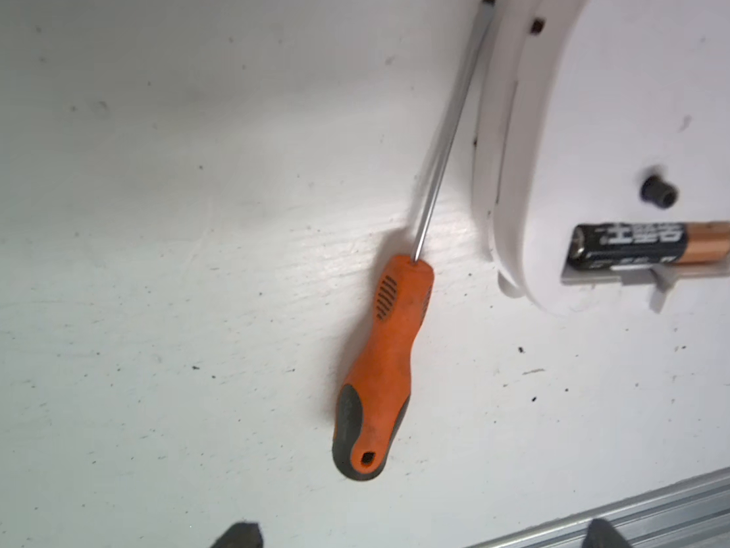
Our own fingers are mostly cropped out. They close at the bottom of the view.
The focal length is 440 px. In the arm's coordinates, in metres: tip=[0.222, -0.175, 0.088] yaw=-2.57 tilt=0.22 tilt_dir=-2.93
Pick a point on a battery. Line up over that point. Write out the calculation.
Battery: at (654, 242)
Spot straight below the gripper: (383, 348)
Gap right in the picture ≈ 0.074 m
Gap up in the picture ≈ 0.041 m
Picture right, in the arm's axes = (cos(yaw), sin(yaw)) = (cos(-2.57), sin(-2.57)) = (-0.841, -0.541)
Picture up, in the arm's axes = (-sin(yaw), cos(yaw)) = (0.541, -0.841)
Move = gap right · picture right + gap up · picture up = 0.074 · (-0.841, -0.541) + 0.041 · (0.541, -0.841) = (-0.040, -0.075) m
Goal = tip + move = (0.222, -0.175) + (-0.040, -0.075) = (0.182, -0.250) m
Distance to move = √((-0.040)² + (-0.075)²) = 0.085 m
Lined up before the move (within 0.02 m)? 0.085 ≥ 0.02, so no
